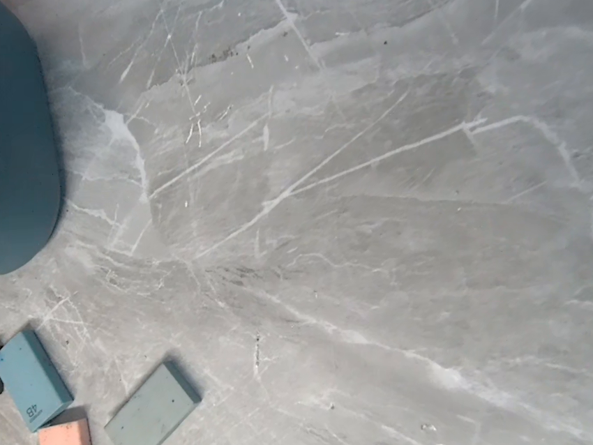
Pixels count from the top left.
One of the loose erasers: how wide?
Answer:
2.9 centimetres
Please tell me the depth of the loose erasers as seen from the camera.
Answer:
24.4 centimetres
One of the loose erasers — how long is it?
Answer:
4.6 centimetres
